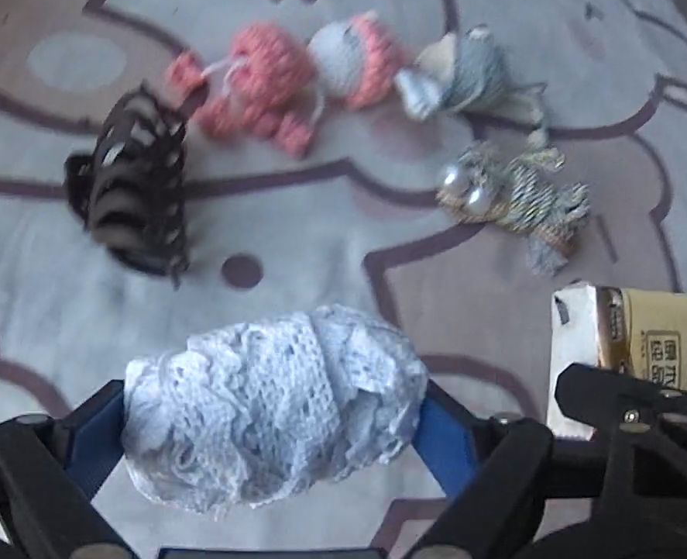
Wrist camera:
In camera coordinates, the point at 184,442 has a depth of 0.117 meters.
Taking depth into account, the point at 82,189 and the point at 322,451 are 0.186 meters apart.
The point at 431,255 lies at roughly 0.320 meters from the camera.
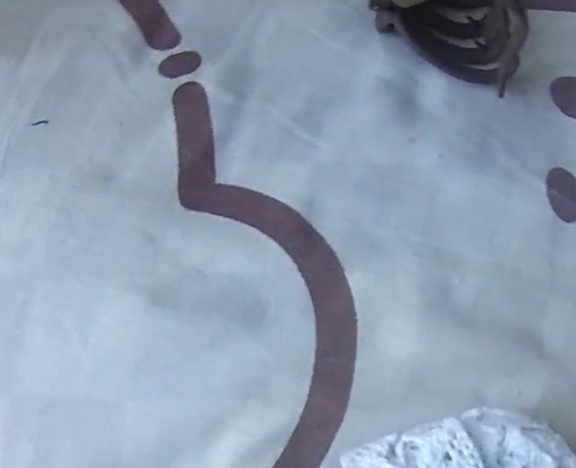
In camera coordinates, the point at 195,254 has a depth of 0.181 meters.
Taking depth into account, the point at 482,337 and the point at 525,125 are 0.078 meters apart.
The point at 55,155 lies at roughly 0.197 meters from the camera.
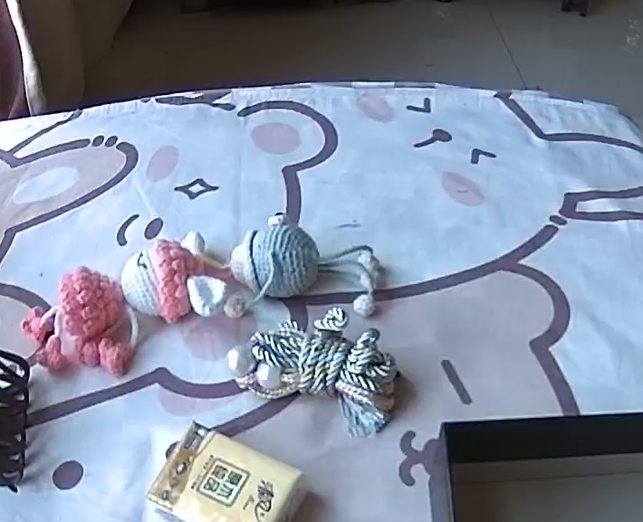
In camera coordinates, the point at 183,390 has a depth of 0.408 meters.
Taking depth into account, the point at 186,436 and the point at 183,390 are 0.054 meters apart.
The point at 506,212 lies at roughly 0.518 meters from the camera.
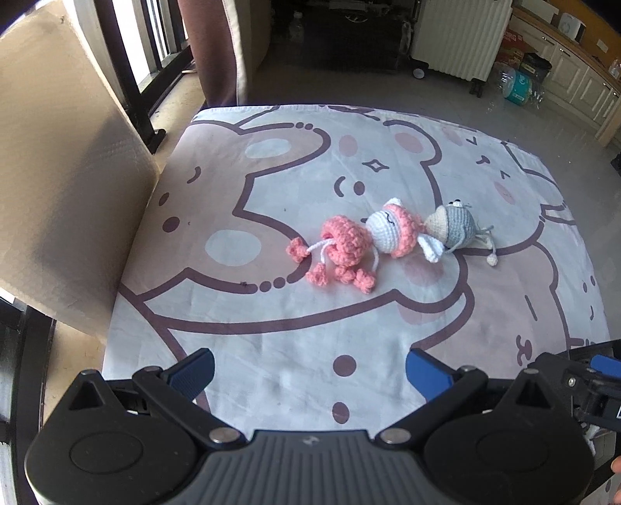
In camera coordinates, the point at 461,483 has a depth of 0.041 meters.
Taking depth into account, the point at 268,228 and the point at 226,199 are 0.072 meters apart.
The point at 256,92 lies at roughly 0.734 meters from the camera.
